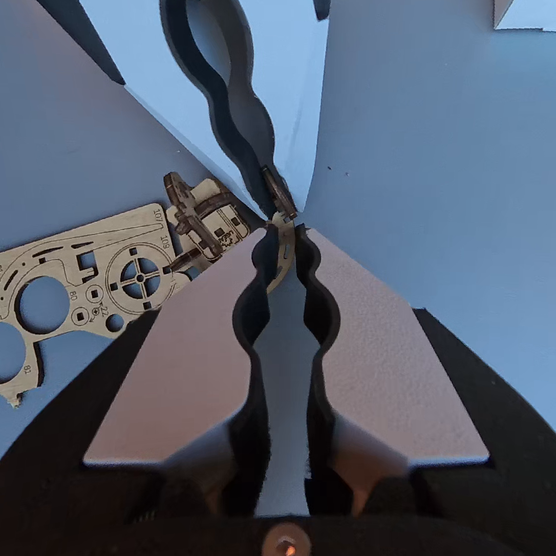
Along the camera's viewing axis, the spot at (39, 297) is 7 in out.
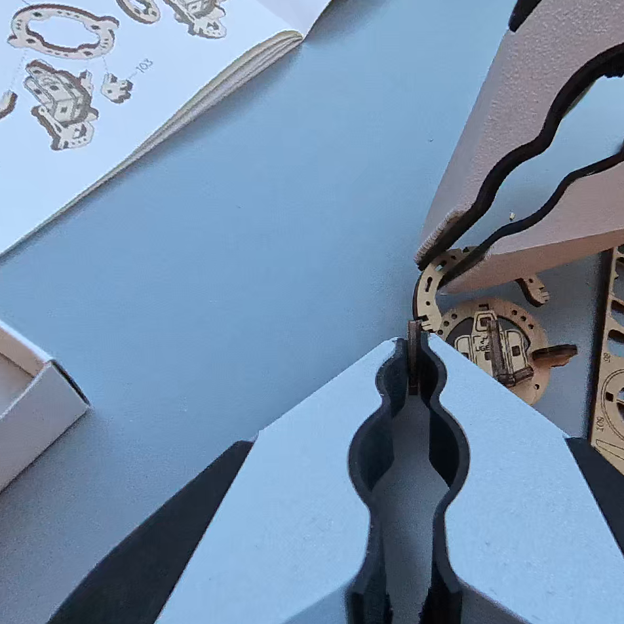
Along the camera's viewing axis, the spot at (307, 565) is 3 in out.
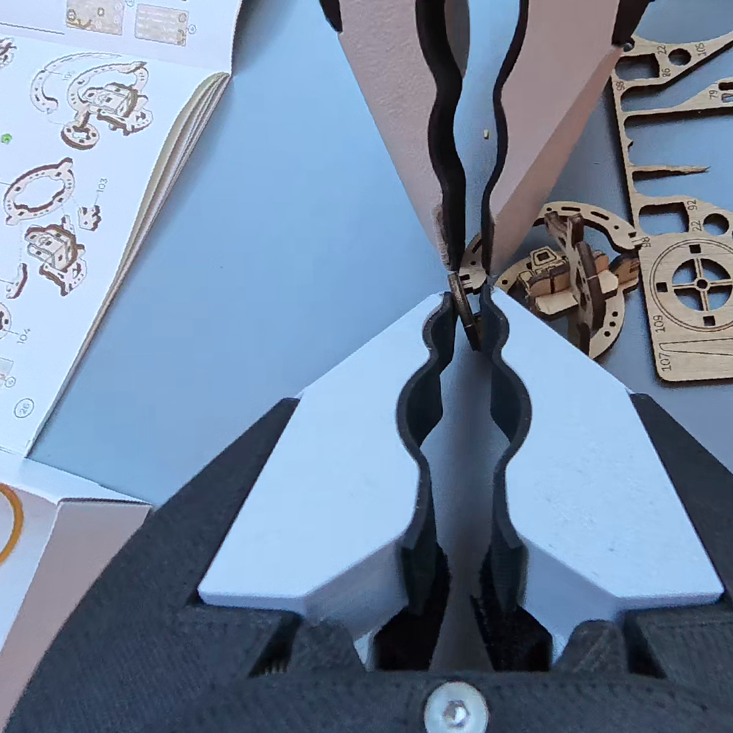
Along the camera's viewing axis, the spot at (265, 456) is 4 in out.
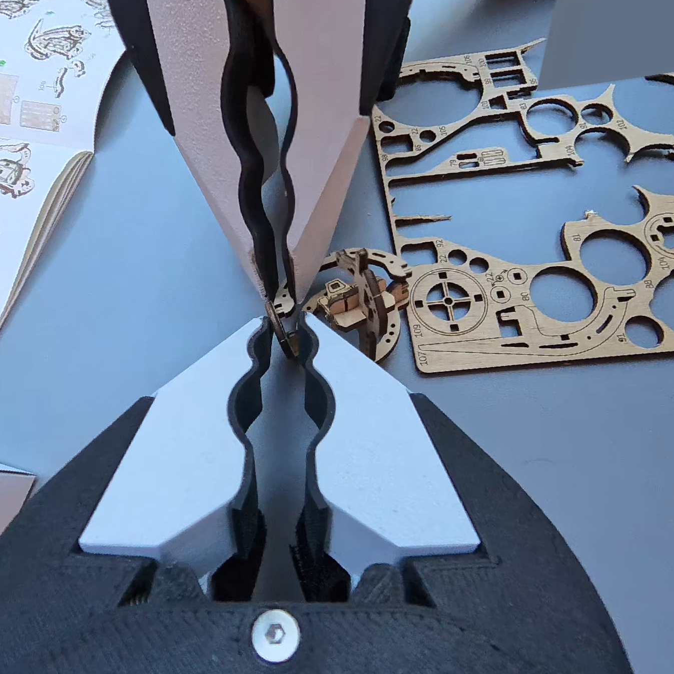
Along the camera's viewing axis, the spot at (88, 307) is 7 in out.
